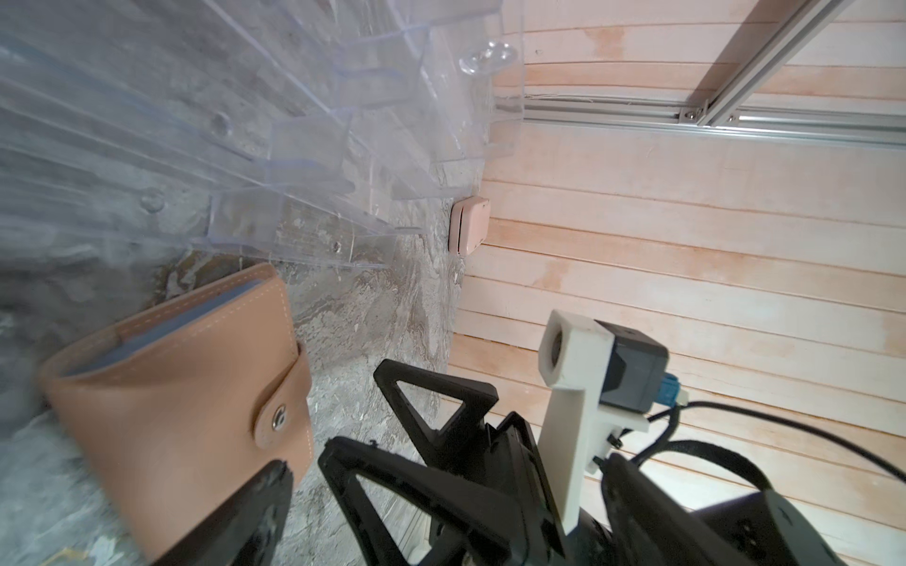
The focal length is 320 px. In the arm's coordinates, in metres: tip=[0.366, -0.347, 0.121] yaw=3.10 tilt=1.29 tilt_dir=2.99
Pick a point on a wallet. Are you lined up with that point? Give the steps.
Wallet: at (177, 394)
Spot straight below the gripper: (183, 391)
Offset right in the image ≈ -0.002 m
Offset up in the image ≈ 0.001 m
Image right, in the arm's axes = (cos(yaw), sin(yaw)) = (cos(3.10), sin(3.10)) = (-0.999, 0.042)
Image up, in the arm's axes = (-sin(yaw), cos(yaw)) = (-0.042, -0.999)
Move = offset right · image right + offset up · image up = -0.002 · (-0.999, 0.042) + 0.001 · (-0.042, -0.999) = (0.002, -0.001) m
New position = tip + move = (0.366, -0.347) + (0.002, -0.001) = (0.368, -0.348) m
Distance to move = √(0.002² + (-0.001)²) = 0.002 m
Lined up (within 0.02 m)? 0.002 < 0.02, so yes
